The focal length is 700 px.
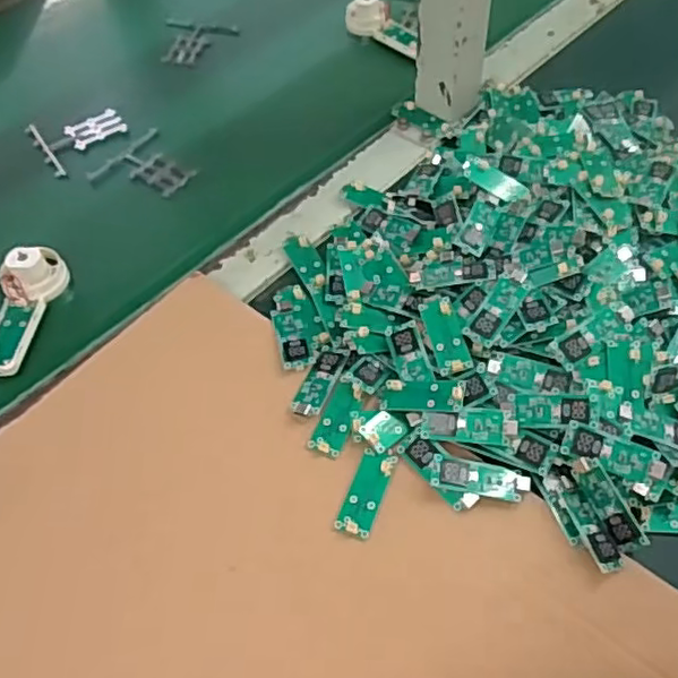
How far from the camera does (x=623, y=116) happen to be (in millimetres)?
506

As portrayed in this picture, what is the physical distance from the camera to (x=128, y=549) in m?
0.36

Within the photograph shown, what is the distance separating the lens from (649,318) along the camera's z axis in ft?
1.30

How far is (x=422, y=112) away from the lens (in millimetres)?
553

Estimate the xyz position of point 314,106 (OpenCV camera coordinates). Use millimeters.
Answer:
(-20, -194, 585)

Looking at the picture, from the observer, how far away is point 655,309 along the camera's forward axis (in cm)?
39.9

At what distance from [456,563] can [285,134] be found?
36.7 centimetres

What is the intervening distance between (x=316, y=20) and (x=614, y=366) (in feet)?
1.49

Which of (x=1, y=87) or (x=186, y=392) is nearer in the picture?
(x=186, y=392)

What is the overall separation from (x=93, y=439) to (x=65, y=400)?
34mm

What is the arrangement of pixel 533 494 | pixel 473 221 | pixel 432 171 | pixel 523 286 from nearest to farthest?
1. pixel 533 494
2. pixel 523 286
3. pixel 473 221
4. pixel 432 171

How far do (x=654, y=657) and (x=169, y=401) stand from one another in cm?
28.4

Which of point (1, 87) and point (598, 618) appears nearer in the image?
point (598, 618)

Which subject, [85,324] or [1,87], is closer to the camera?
[85,324]

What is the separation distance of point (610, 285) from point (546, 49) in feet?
1.00

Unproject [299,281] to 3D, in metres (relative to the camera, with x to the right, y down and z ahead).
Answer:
(-0.025, -0.038, 0.457)

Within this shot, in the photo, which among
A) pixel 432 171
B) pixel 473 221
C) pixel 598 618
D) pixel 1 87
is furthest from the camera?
pixel 1 87

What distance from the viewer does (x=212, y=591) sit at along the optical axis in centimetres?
34.7

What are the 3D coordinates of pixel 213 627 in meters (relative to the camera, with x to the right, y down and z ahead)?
(-0.060, 0.138, 0.338)

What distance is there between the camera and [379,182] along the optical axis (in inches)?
19.91

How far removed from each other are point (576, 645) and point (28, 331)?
0.36m

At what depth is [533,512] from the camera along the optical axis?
357 mm

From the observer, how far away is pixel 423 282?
42.3 centimetres
